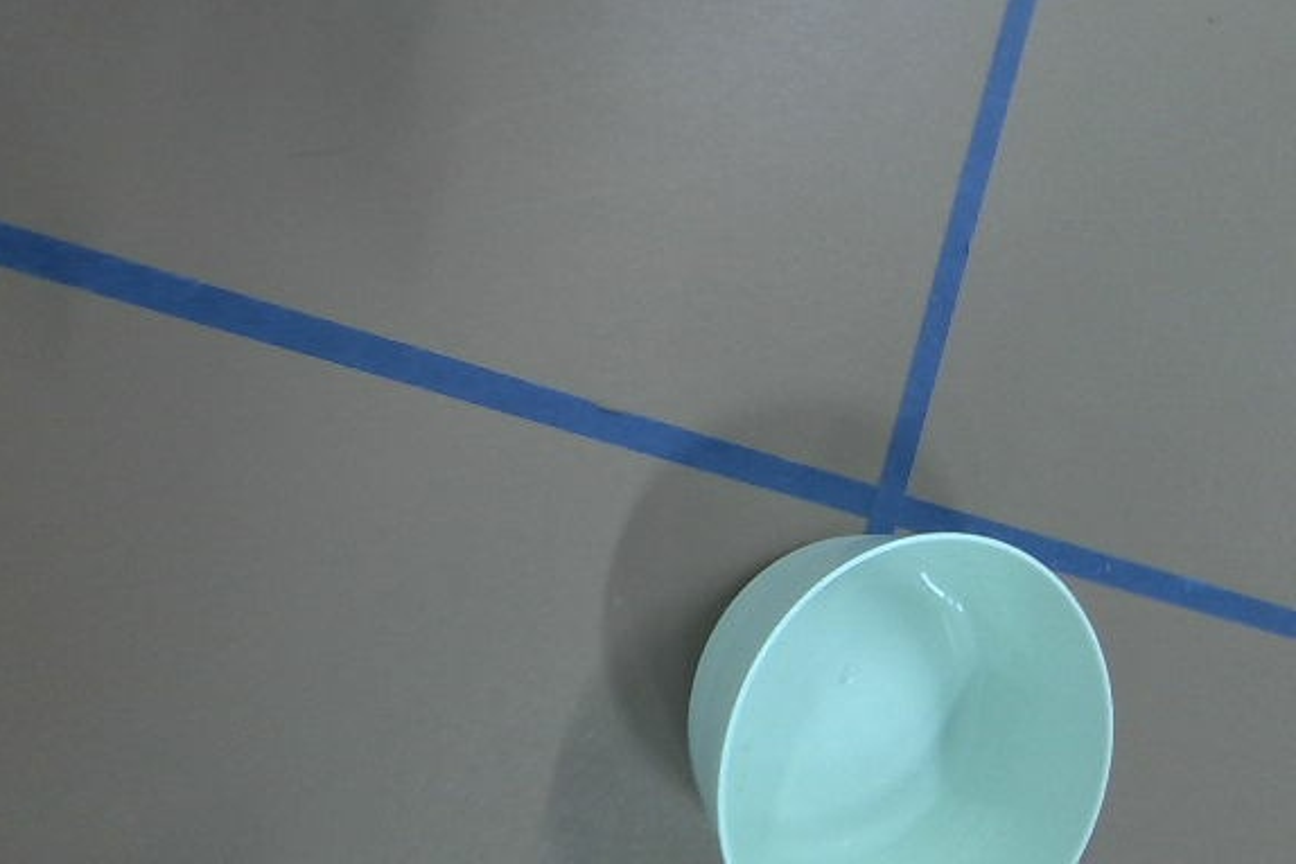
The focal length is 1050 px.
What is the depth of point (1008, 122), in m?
0.32
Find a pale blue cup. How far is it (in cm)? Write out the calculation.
Position in the image: (902, 700)
Opposite edges: (692, 698), (1109, 698)
Size in the image = 1109 - 692 = 417 px
True size ~ 11.5 cm
Distance from the camera = focal length * true size / size in the image = 1050 * 11.5 / 417 = 29.0 cm
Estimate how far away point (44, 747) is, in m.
0.25
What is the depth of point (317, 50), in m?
0.26
